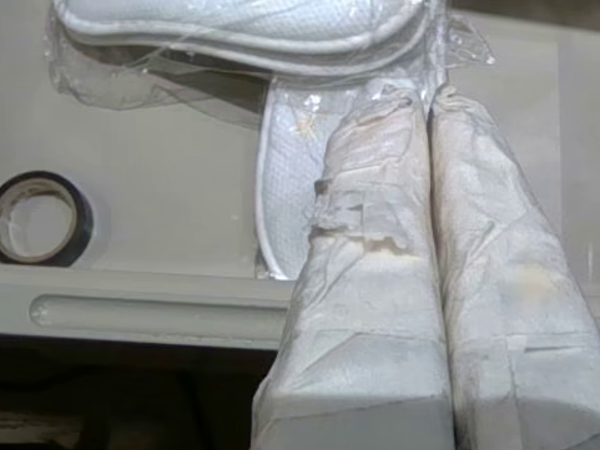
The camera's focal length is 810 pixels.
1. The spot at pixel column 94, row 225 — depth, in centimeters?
48.5 cm
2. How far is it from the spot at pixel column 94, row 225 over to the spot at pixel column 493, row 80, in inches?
10.1 in
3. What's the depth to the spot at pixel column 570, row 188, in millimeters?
468 mm
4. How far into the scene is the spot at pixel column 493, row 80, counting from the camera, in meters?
0.487 m
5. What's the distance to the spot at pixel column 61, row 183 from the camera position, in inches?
18.9 in
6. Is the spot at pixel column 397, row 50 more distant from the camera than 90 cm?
No
